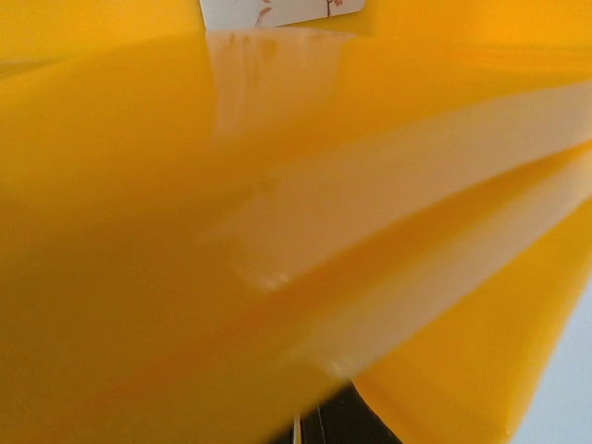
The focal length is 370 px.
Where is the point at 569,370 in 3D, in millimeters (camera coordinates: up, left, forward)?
(-114, -208, 272)

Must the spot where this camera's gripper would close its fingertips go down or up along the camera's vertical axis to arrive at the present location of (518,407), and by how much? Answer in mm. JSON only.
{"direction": "down", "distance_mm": 28}

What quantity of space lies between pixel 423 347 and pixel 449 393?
18mm

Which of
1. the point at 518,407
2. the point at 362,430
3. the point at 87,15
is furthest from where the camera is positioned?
the point at 518,407

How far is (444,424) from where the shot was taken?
0.408 ft

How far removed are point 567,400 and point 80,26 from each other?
14.67 inches

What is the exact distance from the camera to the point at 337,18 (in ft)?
0.350

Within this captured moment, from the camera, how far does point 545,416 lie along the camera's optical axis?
296 mm

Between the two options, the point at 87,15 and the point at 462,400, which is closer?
the point at 87,15

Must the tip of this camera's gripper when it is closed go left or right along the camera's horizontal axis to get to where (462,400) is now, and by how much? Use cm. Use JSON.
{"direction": "right", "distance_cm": 5.8}

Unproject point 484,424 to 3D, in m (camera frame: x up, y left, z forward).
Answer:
(-0.069, -0.065, 0.122)

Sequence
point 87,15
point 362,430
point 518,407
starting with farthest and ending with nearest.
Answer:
point 518,407 > point 87,15 > point 362,430

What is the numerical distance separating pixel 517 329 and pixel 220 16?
0.403ft

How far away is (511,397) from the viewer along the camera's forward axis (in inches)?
4.64

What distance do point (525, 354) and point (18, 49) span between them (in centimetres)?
15.1

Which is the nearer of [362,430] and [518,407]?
[362,430]

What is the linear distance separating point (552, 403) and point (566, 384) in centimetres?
2.5

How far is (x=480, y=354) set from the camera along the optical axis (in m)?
0.120

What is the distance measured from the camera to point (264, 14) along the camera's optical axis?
3.67 inches

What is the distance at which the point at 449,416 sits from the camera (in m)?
0.125

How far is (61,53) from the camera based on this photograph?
0.071 meters

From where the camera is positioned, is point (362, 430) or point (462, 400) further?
point (462, 400)

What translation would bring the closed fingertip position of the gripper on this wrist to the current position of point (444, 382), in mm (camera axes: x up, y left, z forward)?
(-24, -53, 32)

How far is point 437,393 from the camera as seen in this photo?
128 mm

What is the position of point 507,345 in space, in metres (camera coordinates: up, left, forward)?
(-0.040, -0.068, 0.114)

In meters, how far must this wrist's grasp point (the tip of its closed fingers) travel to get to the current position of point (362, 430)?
0.046

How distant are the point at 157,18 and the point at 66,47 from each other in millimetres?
20
